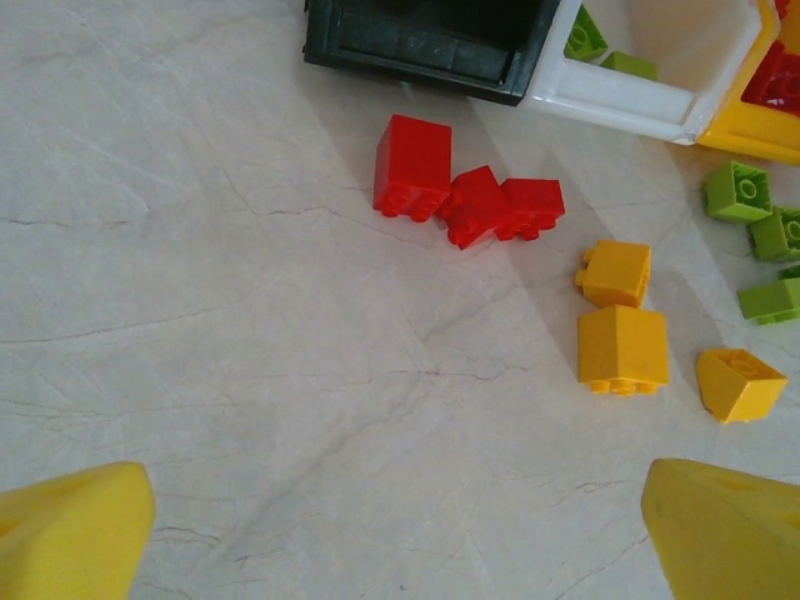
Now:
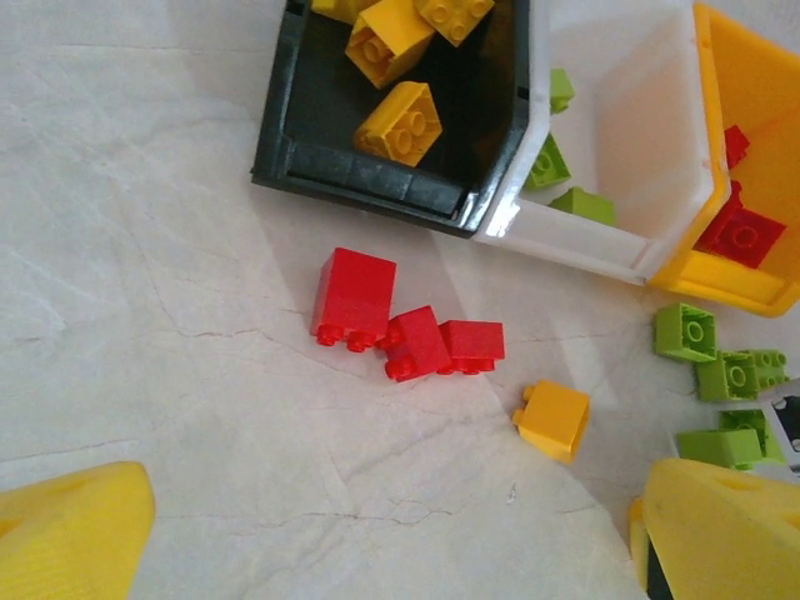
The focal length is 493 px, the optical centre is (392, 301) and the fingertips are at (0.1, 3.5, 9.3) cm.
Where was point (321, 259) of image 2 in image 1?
[374, 139]
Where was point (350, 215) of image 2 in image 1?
[397, 96]
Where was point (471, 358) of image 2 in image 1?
[534, 213]
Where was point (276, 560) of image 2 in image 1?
[368, 413]
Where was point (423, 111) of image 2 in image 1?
out of view
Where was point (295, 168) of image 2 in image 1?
[345, 41]
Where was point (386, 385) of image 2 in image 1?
[451, 253]
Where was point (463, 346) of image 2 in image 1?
[524, 203]
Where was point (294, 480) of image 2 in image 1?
[375, 341]
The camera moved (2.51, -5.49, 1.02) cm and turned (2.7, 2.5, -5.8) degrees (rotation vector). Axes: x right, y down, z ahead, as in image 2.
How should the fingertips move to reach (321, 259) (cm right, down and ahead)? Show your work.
In image 1: (374, 139)
Lens distortion: small
Without the rotation = (374, 139) rotated by (-2.7, -2.5, 5.8) degrees = (368, 162)
Disparity in y = 162 - 259 = -97 px
Pixels from centre = 162 - 301 = -139 px
Depth = (focal length * move down - pixels from centre * move ahead) / disparity = (493 * (-5.49) - (-139) * 1.02) / (-97) = (-2706.57 - (-141.78)) / (-97) = -2564.79 / (-97) = 26.4 cm
Right of the camera = (x - centre x) * depth / focal length = (321 - 392) * 26.4 / 493 = -3.8 cm
Down from the camera = (y - centre y) * depth / focal length = (259 - 301) * 26.4 / 493 = -2.2 cm
From the fingertips = (right, down, depth) - fingertips = (-3.8, -2.2, 26.4) - (0.1, 3.5, 9.3) = (-3.9, -5.7, 17.1) cm
Between the fingers? no
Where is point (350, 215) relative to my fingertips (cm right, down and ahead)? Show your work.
In image 1: (397, 96)
Lens distortion: small
Without the rotation = (397, 96) rotated by (-2.7, -2.5, 5.8) degrees = (395, 123)
Disparity in y = 123 - 215 = -92 px
Pixels from centre = 123 - 301 = -178 px
Depth = (focal length * move down - pixels from centre * move ahead) / disparity = (493 * (-5.49) - (-178) * 1.02) / (-92) = (-2706.57 - (-181.56)) / (-92) = -2525.01 / (-92) = 27.4 cm
Right of the camera = (x - centre x) * depth / focal length = (350 - 392) * 27.4 / 493 = -2.3 cm
Down from the camera = (y - centre y) * depth / focal length = (215 - 301) * 27.4 / 493 = -4.8 cm
From the fingertips = (right, down, depth) - fingertips = (-2.3, -4.8, 27.4) - (0.1, 3.5, 9.3) = (-2.4, -8.3, 18.1) cm
Between the fingers? no
